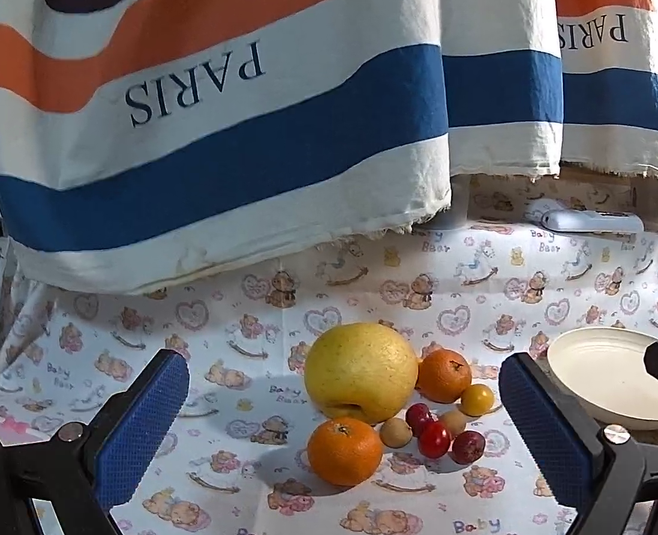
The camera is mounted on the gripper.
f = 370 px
Q1. what is distance of the big yellow pomelo at (x=361, y=371) to the camera
I need it in cm. Reply in plain English.
A1. It's 24.9 centimeters away.

Q2. what is distance of the small yellow fruit at (x=477, y=399) to the camera
I need it in cm. Reply in plain English.
A2. It's 27.9 centimeters away.

Q3. what is distance of the spot at pixel (x=222, y=84) to the camera
I need it in cm. Reply in plain English.
A3. It's 26.1 centimeters away.

